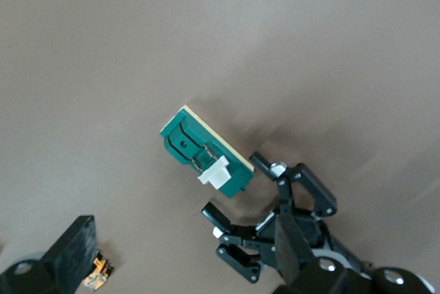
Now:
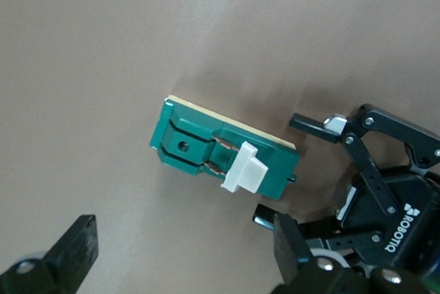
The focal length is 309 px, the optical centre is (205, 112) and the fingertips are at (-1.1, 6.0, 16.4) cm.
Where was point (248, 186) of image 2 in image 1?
[214, 184]
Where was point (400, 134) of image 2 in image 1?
[312, 191]
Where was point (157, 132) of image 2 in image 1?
[168, 127]
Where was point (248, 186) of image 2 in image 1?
[215, 183]
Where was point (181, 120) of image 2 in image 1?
[188, 128]
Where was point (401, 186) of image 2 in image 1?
[301, 222]
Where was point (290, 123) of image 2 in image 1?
[250, 158]
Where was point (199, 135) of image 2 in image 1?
[196, 141]
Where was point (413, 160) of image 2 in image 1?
[314, 209]
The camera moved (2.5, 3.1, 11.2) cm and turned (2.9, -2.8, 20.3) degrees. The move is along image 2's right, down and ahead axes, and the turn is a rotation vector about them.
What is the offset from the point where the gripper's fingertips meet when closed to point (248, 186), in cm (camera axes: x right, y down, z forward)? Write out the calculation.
Match in image 1: (214, 184)
Lens distortion: small
Without the rotation = (214, 184) rotated by (-2.9, 2.8, -20.3) degrees = (257, 190)
Disparity in x = 257 - 248 = 9 px, too small to triangulate
Estimated depth ≈ 22.6 cm
Right of the camera = (x - centre x) × depth / focal length = (248 - 205) × 22.6 / 309 = 3.1 cm
Down from the camera = (y - centre y) × depth / focal length = (186 - 112) × 22.6 / 309 = 5.4 cm
From the fingertips = (right, down, depth) - fingertips = (3.1, 5.4, 22.6) - (-1.1, 6.0, 16.4) = (4.2, -0.6, 6.2) cm
Would closing now pinch that exact spot? no
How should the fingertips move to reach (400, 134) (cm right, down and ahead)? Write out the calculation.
Match in image 1: (312, 191)
Lens distortion: small
Without the rotation = (312, 191) rotated by (-2.9, 2.8, -20.3) degrees = (355, 163)
Disparity in x = 355 - 400 = -45 px
Pixels from centre = 355 - 205 = 150 px
Depth = (focal length × move right - pixels from centre × move ahead) / disparity = (309 × 2.5 - 150 × 11.2) / (-45) = (772.5 - 1680) / (-45) = -907.5 / (-45) = 20.2 cm
Right of the camera ≈ 12.9 cm
Down from the camera ≈ 1.4 cm
From the fingertips = (right, down, depth) - fingertips = (12.9, 1.4, 20.2) - (-1.1, 6.0, 16.4) = (14.0, -4.6, 3.8) cm
Would closing now pinch that exact spot? no
